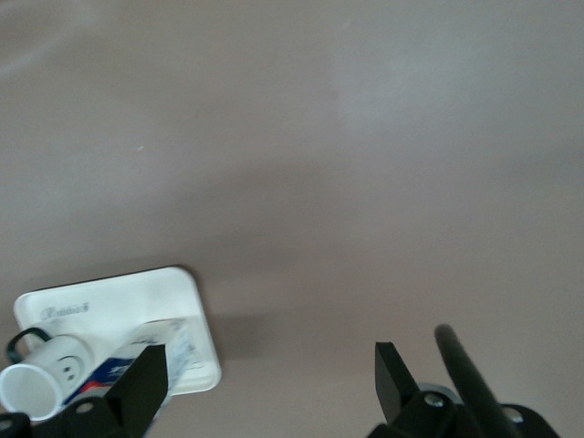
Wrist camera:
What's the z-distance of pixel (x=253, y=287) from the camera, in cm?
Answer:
roughly 54.3 cm
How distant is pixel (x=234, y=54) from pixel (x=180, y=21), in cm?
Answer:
roughly 8.2 cm
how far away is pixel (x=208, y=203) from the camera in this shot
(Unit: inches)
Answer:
roughly 20.3 in
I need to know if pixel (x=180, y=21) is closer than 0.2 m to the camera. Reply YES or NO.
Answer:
NO
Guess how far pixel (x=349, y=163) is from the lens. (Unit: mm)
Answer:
roughly 489 mm
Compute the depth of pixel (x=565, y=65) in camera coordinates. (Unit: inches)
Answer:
roughly 17.4 in
